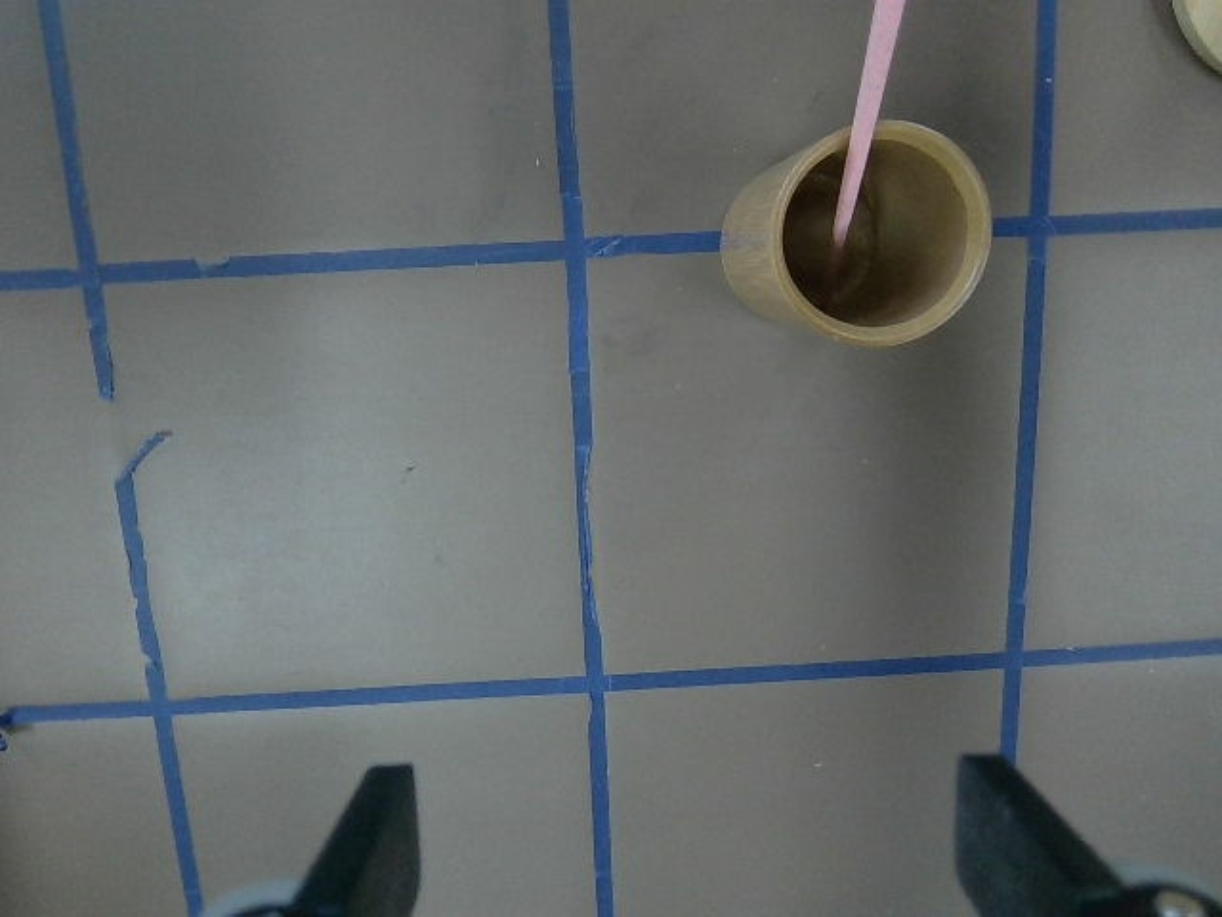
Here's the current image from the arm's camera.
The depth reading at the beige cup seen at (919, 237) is 38.3 centimetres.
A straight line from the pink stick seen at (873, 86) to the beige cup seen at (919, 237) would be 10.6 centimetres long.
